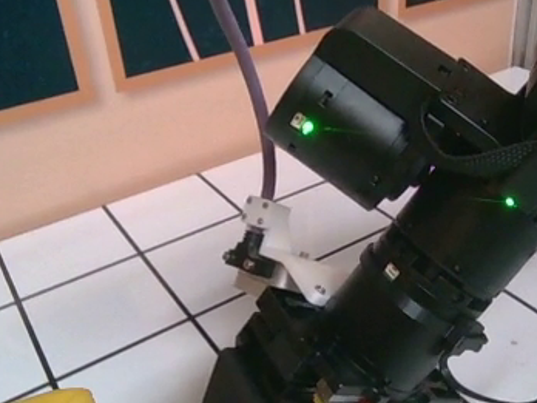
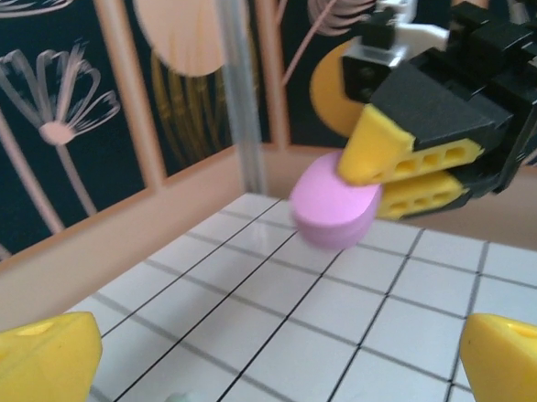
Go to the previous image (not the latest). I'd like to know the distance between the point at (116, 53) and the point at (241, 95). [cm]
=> About 14.0 cm
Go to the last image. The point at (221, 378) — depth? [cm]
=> About 40.4 cm
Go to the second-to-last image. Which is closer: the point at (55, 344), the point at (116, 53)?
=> The point at (55, 344)
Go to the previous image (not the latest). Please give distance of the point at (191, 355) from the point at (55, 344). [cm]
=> About 10.1 cm
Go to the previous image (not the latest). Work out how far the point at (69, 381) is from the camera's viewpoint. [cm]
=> About 41.3 cm
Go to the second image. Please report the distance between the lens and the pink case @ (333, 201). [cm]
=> About 17.6 cm
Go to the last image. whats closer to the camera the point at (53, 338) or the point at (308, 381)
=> The point at (53, 338)
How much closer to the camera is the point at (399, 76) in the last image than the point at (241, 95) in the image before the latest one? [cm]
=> 46.3 cm
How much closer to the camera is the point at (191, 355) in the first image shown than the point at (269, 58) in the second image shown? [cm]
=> 31.1 cm
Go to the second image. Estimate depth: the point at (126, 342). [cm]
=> About 46.9 cm
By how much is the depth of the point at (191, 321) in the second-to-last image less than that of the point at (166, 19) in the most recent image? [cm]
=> 17.3 cm
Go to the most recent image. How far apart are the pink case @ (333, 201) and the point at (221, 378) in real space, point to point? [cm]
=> About 31.4 cm
